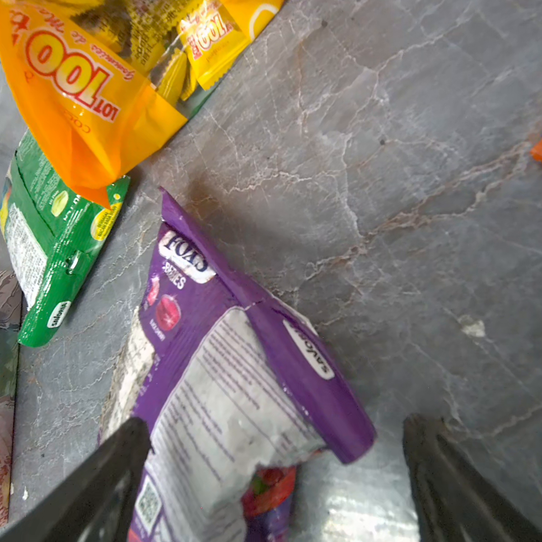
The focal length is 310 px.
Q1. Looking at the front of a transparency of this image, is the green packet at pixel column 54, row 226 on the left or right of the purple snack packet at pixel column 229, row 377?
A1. Left

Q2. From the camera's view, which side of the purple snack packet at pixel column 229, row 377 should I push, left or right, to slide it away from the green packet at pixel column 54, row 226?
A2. Left

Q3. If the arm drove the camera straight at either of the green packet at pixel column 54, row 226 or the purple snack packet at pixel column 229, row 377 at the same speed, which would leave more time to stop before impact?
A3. The green packet

